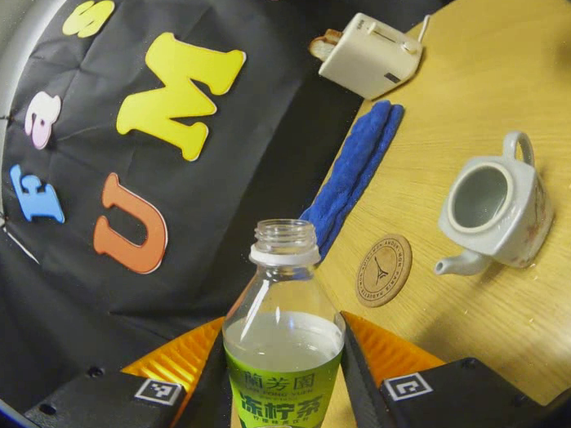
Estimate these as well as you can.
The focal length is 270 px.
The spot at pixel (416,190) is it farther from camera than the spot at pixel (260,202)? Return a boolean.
false

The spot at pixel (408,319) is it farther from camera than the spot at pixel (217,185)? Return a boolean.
false

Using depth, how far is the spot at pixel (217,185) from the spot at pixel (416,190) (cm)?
47.5 centimeters

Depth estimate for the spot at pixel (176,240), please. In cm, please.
65.2 centimeters

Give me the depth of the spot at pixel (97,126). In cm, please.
57.1 centimeters

